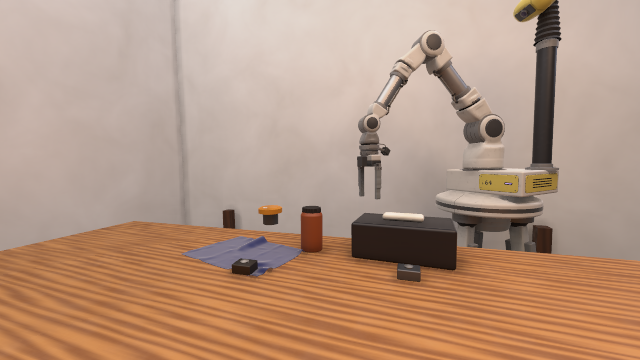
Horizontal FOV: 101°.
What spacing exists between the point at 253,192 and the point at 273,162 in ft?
0.808

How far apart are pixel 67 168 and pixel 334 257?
1373 mm

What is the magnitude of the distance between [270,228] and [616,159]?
1.738 m

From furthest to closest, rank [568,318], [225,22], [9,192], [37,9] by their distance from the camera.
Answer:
[225,22]
[37,9]
[9,192]
[568,318]

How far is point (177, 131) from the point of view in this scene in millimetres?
1856

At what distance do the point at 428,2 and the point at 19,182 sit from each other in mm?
2017

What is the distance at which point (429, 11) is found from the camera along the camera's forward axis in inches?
52.18

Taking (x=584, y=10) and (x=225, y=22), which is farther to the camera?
(x=225, y=22)

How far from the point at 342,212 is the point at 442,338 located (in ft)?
3.777

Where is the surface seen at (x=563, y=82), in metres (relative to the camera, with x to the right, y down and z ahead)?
(1.081, -0.433, 1.178)

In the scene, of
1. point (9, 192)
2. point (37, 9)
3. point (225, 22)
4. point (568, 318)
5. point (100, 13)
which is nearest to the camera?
point (568, 318)

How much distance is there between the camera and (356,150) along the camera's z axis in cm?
149.4

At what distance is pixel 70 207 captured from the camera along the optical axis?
50.12 inches

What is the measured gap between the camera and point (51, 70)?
120.2cm

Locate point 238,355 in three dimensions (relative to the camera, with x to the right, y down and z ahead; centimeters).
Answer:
(-11.4, 24.5, 37.1)

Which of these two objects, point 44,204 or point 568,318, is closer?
point 568,318

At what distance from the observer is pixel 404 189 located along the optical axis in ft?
4.684

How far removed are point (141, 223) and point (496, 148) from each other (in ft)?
4.830

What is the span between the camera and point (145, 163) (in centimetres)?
163.3

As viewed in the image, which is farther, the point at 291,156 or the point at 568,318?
the point at 291,156

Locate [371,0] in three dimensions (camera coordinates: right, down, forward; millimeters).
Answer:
(273, -953, 1409)

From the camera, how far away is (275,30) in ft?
5.236

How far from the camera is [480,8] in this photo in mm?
1256
